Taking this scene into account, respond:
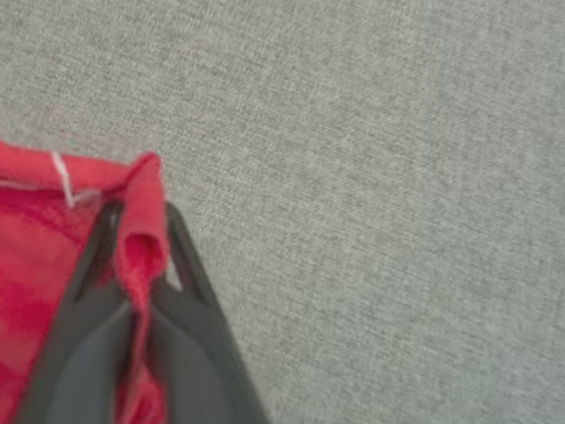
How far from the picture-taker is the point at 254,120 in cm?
16.5

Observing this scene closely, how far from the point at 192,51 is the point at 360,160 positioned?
5.6 centimetres

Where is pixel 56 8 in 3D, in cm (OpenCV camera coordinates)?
(-6.4, -5.9, 15.3)

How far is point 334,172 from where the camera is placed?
169mm

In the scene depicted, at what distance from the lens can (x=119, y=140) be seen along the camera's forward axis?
150mm

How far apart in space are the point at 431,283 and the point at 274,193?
0.05m

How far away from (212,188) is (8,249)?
0.184 feet

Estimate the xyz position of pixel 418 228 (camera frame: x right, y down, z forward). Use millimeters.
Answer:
(35, 4, 173)

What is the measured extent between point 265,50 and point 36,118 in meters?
0.07

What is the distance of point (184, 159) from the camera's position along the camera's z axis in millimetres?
155

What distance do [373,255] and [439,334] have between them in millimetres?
26

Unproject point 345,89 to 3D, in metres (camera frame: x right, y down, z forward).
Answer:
(0.018, -0.036, 0.177)

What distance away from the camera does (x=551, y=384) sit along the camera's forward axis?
6.90 inches

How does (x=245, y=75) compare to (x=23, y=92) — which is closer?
(x=23, y=92)

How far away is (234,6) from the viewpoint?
0.17 metres

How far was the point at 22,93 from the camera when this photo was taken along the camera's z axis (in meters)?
0.14

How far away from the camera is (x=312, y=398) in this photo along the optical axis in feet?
0.50

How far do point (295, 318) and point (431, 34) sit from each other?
0.10 metres

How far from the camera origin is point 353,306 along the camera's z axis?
0.16 metres
